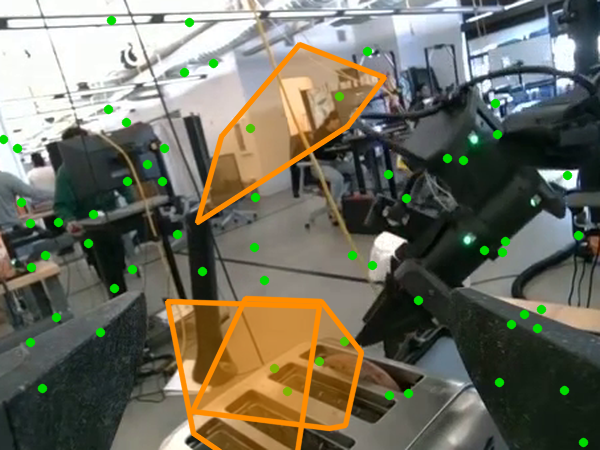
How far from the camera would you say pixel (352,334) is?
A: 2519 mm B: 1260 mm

A

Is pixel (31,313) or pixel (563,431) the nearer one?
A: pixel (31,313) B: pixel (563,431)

B

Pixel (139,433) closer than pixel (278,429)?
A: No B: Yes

A

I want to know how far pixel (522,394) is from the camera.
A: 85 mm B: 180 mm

A

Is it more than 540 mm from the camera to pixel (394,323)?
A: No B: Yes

A

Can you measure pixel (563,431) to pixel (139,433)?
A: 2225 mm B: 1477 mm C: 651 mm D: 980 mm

A

